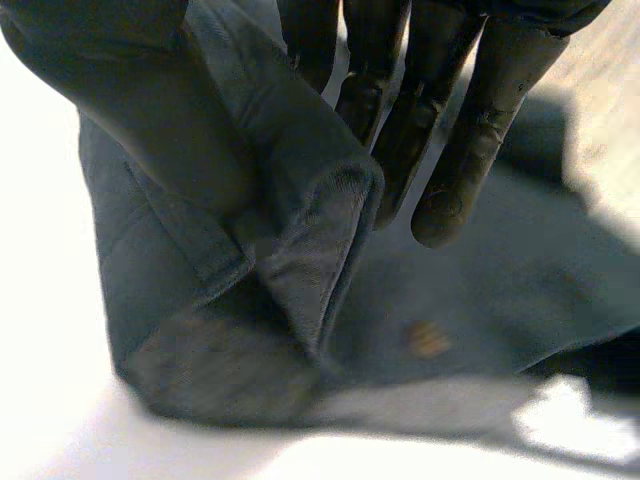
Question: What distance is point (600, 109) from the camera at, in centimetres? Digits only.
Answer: 59.1

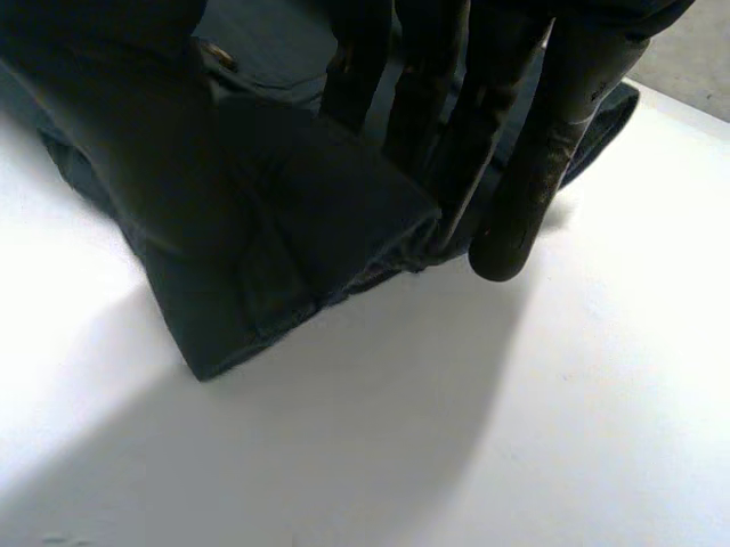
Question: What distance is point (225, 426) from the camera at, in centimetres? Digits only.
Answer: 12.1

